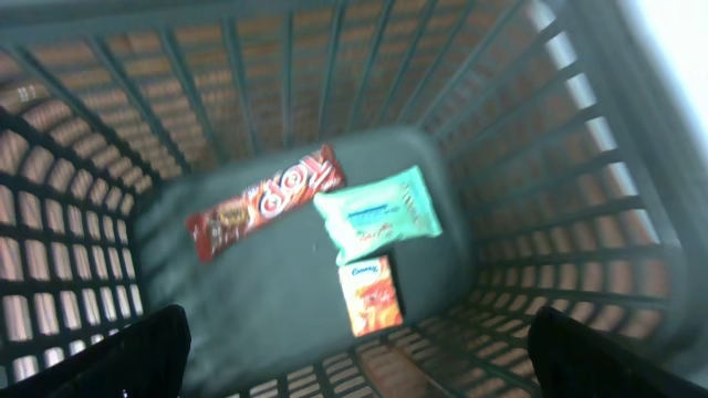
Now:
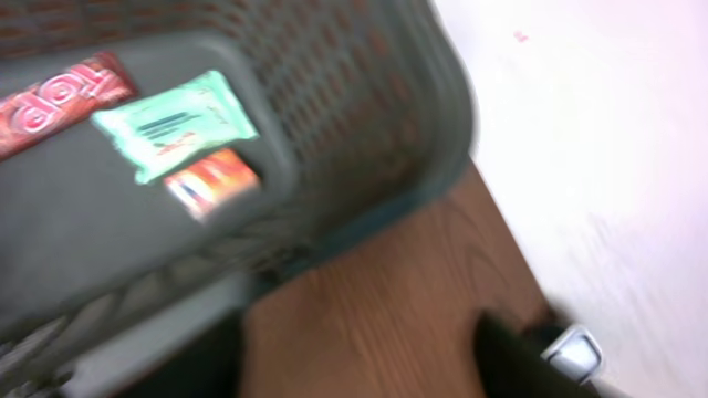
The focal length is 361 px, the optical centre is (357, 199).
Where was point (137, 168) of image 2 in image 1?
[339, 251]
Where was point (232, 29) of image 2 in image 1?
[433, 127]
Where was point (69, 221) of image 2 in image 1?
[280, 293]
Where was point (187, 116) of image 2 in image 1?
[387, 209]
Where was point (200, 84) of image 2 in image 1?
[402, 179]
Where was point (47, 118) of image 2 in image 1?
[280, 203]
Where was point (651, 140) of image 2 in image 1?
out of view
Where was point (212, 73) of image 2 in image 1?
[413, 169]
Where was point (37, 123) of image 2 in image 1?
[273, 207]
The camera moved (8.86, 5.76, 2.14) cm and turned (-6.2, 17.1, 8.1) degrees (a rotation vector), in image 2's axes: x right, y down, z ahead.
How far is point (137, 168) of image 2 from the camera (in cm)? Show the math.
Same point in image 1: (339, 251)
Lens distortion: small
Without the rotation = (339, 251) rotated by (6.2, -17.1, -8.1) degrees = (232, 223)
Shift in x = 232 - 137 = 95 px
Pixels from centre = 232 - 357 = -125 px
Depth = (focal length · move right - pixels from centre · move ahead) / shift = (361 · 8.86 - (-125) · 2.14) / 95 = (3198.46 - (-267.5)) / 95 = 3465.96 / 95 = 36.5 cm
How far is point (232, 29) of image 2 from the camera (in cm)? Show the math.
Same point in image 1: (433, 127)
Lens distortion: small
Without the rotation = (433, 127) rotated by (6.2, -17.1, -8.1) degrees = (311, 84)
Shift in x = 311 - 232 = 79 px
Pixels from centre = 311 - 357 = -46 px
Depth = (focal length · move right - pixels from centre · move ahead) / shift = (361 · 8.86 - (-46) · 2.14) / 79 = (3198.46 - (-98.44)) / 79 = 3296.9 / 79 = 41.7 cm
